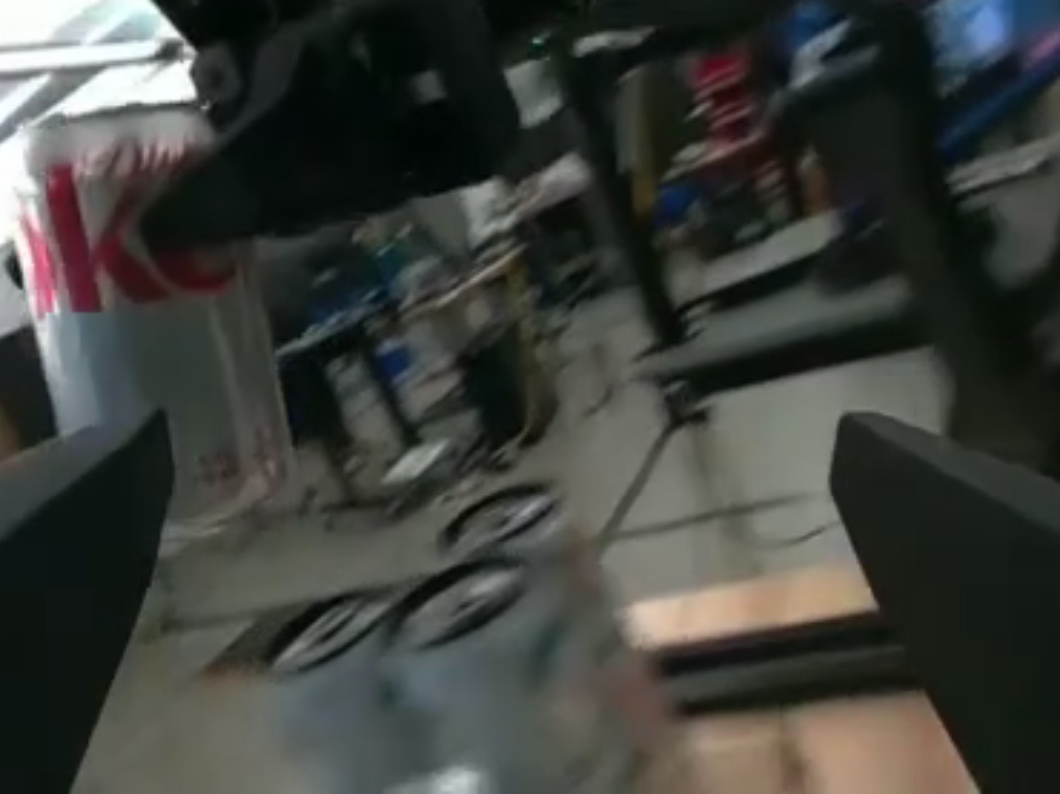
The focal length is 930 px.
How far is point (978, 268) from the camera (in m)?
0.55
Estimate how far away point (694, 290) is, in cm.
122.5
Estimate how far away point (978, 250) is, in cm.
54.6
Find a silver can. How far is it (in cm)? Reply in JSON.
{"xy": [156, 345], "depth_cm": 25.6}
